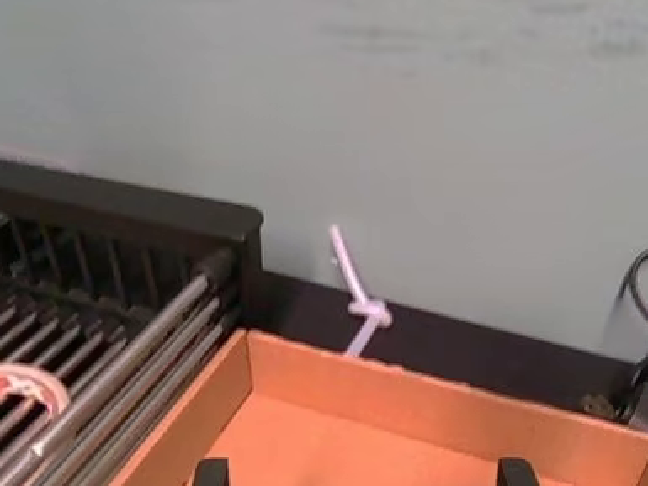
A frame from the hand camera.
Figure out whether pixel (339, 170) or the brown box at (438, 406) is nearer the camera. brown box at (438, 406)
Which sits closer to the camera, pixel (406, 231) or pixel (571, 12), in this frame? pixel (571, 12)
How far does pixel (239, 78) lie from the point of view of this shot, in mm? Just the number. 394
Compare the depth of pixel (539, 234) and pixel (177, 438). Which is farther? pixel (539, 234)
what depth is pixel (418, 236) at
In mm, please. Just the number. 392
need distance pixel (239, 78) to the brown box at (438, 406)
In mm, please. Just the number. 221
